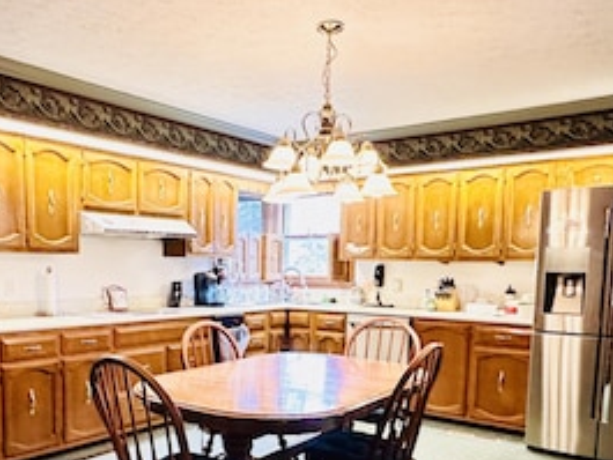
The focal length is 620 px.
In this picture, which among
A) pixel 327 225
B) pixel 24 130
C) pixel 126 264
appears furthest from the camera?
pixel 327 225

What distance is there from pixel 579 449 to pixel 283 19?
3.43 meters

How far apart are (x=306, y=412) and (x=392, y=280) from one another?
160 inches

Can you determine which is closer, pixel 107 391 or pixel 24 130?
pixel 107 391

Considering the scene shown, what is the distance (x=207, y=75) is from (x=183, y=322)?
1891 mm

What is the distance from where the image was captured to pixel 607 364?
4.30m

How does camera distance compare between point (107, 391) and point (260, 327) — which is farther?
point (260, 327)

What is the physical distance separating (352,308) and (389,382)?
2950 mm

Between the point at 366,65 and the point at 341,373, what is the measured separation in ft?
6.42

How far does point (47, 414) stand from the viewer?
3853 millimetres

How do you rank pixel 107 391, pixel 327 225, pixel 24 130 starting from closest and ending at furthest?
pixel 107 391, pixel 24 130, pixel 327 225

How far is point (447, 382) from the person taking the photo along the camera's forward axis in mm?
5163

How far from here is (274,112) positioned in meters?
5.21

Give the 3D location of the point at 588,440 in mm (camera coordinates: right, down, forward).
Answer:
(1949, 1492, 4270)

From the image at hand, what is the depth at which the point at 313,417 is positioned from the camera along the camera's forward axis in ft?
7.54

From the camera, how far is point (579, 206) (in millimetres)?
4491

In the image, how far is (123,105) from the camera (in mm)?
4671

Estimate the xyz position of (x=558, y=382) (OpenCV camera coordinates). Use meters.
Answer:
(1.78, 1.12, 4.44)

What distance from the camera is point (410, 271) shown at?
620 centimetres

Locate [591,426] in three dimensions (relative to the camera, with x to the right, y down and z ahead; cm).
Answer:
(196, 139, 427)

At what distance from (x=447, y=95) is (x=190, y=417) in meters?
3.31

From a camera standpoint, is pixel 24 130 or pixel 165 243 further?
pixel 165 243

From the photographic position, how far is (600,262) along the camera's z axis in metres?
4.39
